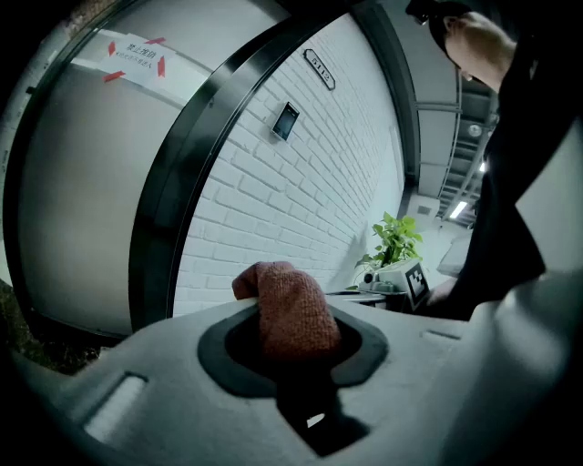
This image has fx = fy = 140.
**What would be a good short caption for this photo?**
A fisheye view of an office corridor with a white brick wall, a leafy plant and a person in dark clothing.

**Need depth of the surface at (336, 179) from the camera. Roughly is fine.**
About 78 centimeters.

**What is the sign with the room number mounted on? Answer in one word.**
Wall

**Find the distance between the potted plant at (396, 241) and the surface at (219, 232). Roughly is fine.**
About 147 centimeters.

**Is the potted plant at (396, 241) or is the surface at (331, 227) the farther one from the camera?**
The potted plant at (396, 241).

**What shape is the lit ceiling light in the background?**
It is a long, narrow rectangle.

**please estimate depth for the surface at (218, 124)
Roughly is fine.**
About 29 centimeters.

